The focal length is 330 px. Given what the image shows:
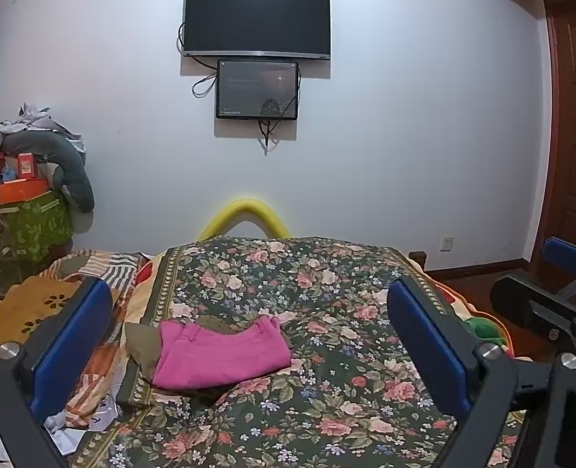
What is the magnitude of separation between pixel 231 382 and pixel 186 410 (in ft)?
0.33

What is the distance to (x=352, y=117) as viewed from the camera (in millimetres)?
1650

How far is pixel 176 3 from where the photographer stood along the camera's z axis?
4.355ft

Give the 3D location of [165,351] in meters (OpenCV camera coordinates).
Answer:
(-0.225, 0.230, 0.574)

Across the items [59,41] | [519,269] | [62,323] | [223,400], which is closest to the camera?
[62,323]

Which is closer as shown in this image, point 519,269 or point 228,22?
point 228,22

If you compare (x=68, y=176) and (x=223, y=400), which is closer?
(x=223, y=400)

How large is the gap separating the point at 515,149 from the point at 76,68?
282.1 centimetres

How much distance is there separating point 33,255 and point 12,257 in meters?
0.14

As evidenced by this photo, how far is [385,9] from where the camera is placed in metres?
1.47

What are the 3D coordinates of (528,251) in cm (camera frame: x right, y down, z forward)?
(191.1, 21.8, 212.5)

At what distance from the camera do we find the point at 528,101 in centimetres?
176.3

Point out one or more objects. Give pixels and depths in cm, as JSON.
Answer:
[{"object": "television", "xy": [256, 15], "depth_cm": 135.0}, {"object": "floral bedspread", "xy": [302, 431], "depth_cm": 40.9}]

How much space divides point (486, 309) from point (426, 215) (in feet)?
2.32

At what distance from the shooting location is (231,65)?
141.7cm

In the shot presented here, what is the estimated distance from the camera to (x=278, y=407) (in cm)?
46.3

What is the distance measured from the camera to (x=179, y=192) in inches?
65.68

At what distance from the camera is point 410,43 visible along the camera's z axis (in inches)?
60.97
